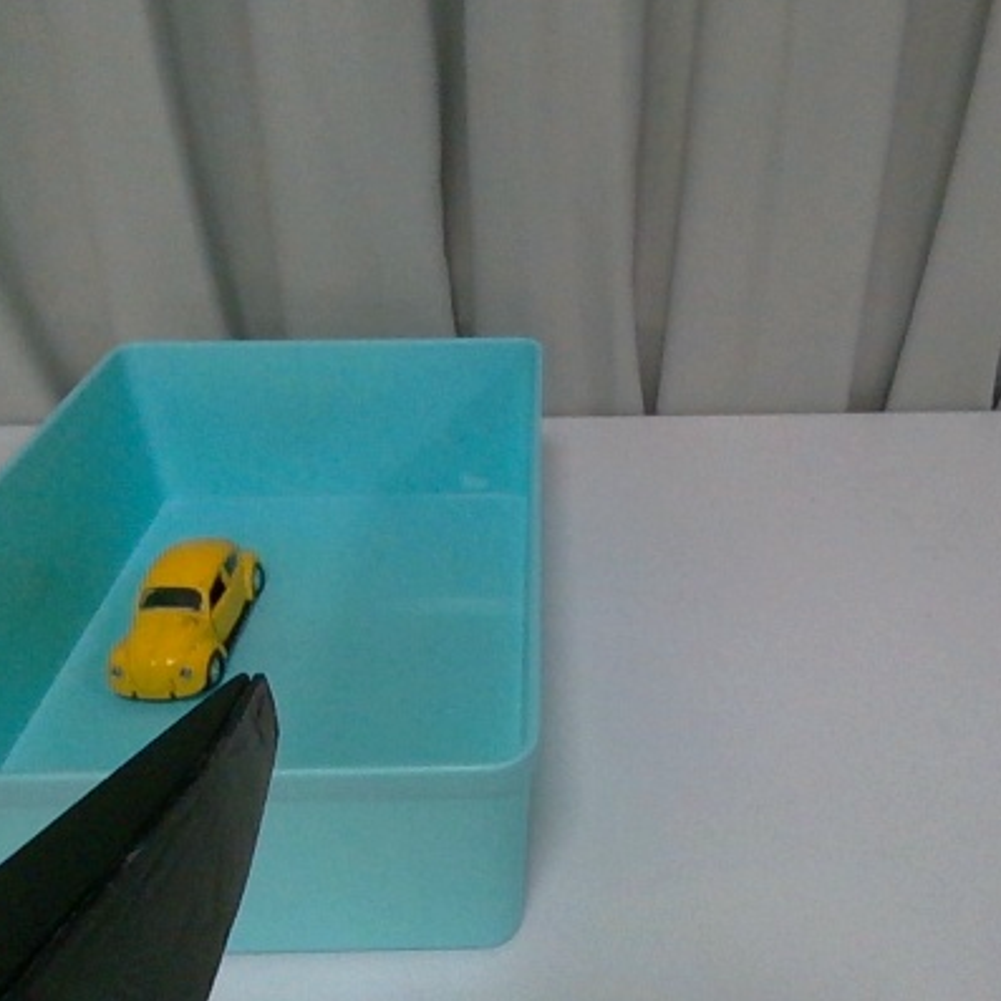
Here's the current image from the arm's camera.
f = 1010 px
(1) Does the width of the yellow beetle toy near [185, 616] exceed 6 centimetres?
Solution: no
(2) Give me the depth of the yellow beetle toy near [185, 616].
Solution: approximately 44.3 centimetres
